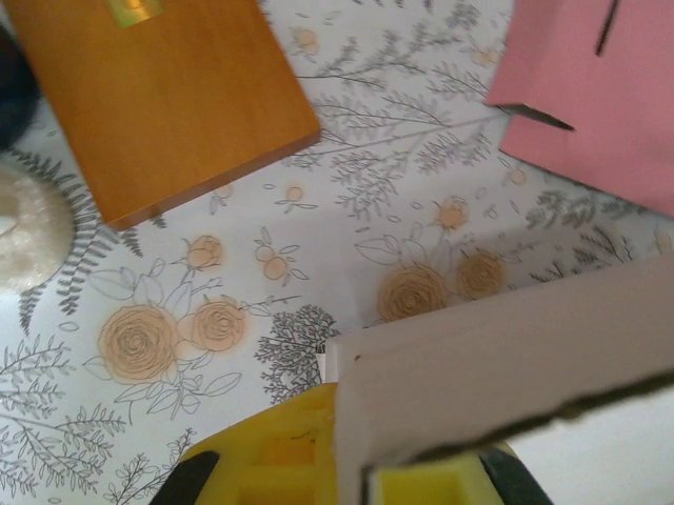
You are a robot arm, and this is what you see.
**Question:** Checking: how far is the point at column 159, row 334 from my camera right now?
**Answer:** 8.4 in

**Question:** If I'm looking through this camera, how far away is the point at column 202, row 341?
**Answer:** 8.5 in

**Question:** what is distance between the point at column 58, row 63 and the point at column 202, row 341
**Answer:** 6.3 in

